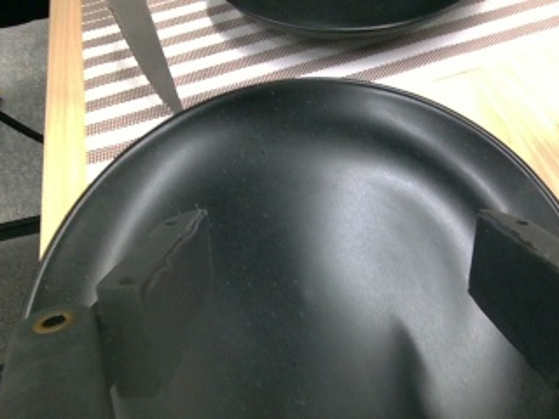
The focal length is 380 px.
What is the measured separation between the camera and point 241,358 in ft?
0.49

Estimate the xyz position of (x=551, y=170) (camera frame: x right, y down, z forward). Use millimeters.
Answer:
(143, -21, 189)

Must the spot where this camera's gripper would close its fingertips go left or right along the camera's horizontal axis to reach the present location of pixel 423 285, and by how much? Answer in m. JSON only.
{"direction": "right", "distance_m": 0.043}

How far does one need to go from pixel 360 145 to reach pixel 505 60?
0.13 m

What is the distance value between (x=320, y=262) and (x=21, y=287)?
226 millimetres

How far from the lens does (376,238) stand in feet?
0.55

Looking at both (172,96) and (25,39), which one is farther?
(25,39)

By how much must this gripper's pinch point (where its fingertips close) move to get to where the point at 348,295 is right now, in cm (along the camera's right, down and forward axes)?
(1.2, 3.0, 4.6)

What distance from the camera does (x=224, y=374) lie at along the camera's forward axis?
14.7 cm

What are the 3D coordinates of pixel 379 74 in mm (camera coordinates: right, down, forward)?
(65, -87, 238)

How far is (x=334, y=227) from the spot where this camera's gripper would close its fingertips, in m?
0.06

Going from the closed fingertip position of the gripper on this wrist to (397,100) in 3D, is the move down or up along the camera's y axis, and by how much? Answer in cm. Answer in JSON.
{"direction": "up", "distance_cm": 5.9}

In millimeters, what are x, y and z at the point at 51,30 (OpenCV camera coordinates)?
(-177, -140, 309)

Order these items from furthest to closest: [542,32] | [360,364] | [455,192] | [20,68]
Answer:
[20,68] → [542,32] → [455,192] → [360,364]

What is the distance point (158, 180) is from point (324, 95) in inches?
3.60

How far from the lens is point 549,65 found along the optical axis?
22.4 centimetres

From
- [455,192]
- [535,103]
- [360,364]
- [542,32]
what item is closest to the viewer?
[360,364]

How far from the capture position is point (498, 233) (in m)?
0.08

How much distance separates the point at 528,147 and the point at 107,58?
28.3cm

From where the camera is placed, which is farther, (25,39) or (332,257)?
(25,39)

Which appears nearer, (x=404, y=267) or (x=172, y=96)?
(x=404, y=267)

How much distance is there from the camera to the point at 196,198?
0.18 m

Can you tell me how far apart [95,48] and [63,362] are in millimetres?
297

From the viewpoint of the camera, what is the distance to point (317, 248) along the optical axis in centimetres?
17.0

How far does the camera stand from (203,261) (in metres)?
0.08

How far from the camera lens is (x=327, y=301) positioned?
0.517 ft
